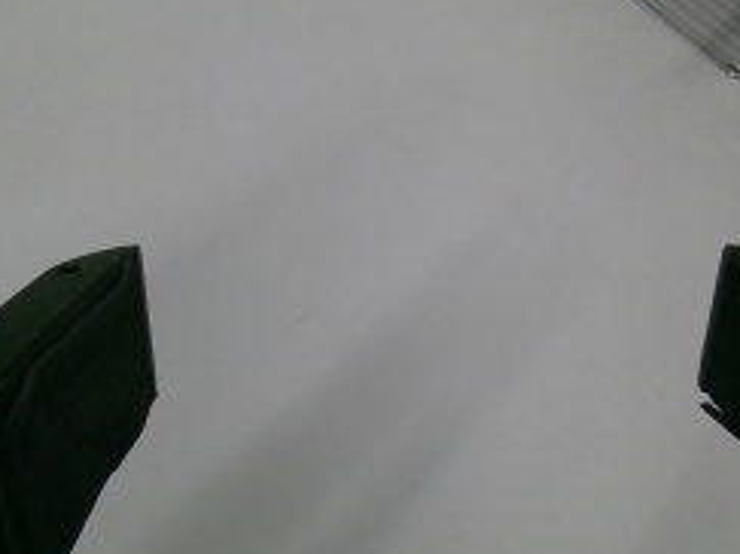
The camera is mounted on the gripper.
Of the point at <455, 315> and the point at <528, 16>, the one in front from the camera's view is the point at <455, 315>.
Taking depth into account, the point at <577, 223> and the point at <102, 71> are 7 inches apart.
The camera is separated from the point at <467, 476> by 8 inches.
